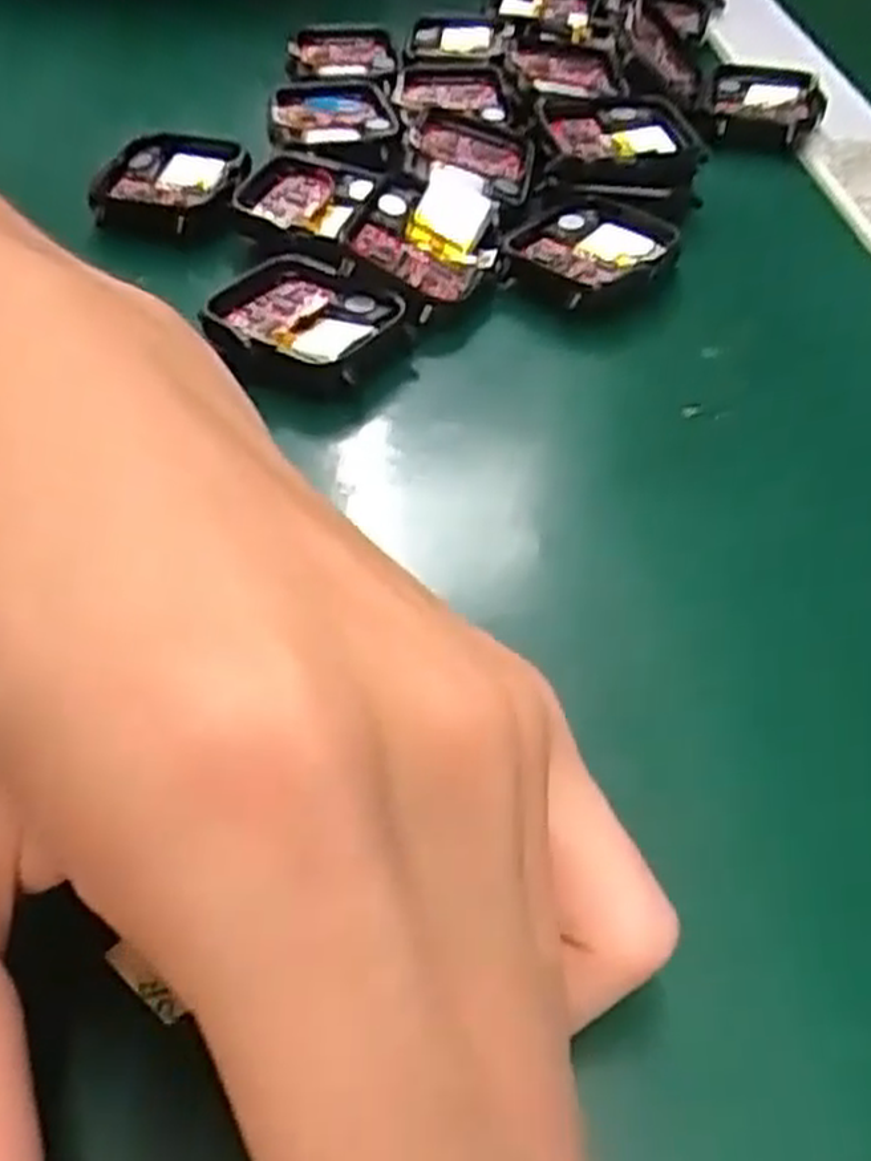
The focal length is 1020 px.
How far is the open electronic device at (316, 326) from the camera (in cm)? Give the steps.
Opposite edges: (205, 304), (408, 345)
True span ≈ 5.1 cm
Apparent span = sqrt((408 - 205)^2 + (345 - 304)^2) = 207 px
Distance from the camera = focal length * true span / apparent span = 1020 * 5.1 / 207 = 25.1 cm
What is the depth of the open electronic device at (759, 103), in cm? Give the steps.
Opposite edges: (706, 106), (826, 106)
True span ≈ 4.0 cm
Apparent span = 826 - 706 = 120 px
Distance from the camera = focal length * true span / apparent span = 1020 * 4.0 / 120 = 34.0 cm
